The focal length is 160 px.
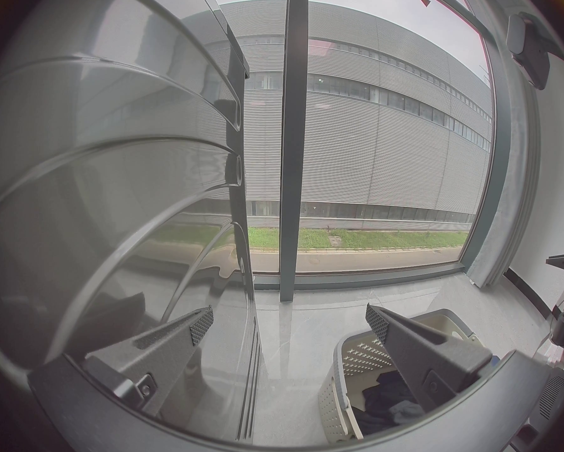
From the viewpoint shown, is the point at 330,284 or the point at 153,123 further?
the point at 330,284

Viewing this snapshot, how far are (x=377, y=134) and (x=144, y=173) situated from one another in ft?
2.679

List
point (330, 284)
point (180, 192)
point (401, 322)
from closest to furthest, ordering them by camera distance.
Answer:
1. point (401, 322)
2. point (180, 192)
3. point (330, 284)

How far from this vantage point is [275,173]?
64.4cm

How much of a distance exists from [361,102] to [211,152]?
2.371 feet

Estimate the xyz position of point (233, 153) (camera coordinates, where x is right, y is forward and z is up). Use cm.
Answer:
(-6.8, 21.4, 10.1)

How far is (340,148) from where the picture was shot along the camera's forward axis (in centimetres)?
63.4

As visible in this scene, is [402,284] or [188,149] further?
[402,284]

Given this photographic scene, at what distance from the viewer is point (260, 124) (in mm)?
565

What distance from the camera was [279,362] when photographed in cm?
49.8

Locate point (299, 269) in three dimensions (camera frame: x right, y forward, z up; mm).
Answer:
(94, 896, -245)

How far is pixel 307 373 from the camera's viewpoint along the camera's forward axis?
1.496ft

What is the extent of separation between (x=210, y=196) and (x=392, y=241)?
98.4 cm

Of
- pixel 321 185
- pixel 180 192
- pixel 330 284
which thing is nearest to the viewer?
pixel 180 192

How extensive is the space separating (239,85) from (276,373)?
0.776 metres

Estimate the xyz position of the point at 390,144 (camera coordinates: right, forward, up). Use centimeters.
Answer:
(49.6, 61.5, 37.4)

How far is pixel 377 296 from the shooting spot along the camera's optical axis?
0.780m

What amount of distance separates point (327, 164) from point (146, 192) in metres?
0.694

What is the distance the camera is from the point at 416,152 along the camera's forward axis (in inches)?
24.50

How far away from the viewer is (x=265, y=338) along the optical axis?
0.590 metres

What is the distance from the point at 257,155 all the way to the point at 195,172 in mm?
554

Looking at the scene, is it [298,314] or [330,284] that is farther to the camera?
[330,284]

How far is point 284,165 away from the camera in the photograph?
51.2 cm
